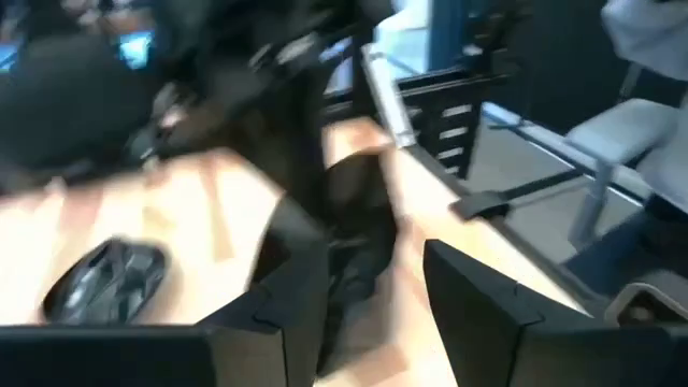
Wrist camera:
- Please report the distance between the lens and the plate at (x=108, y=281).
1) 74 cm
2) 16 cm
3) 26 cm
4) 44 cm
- 3
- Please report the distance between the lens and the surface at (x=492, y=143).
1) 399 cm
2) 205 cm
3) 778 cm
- 2
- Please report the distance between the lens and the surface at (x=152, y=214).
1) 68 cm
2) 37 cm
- 2
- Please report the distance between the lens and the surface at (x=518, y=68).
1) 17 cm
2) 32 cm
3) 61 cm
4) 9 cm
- 3
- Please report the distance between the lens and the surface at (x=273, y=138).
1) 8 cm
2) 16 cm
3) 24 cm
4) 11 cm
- 2
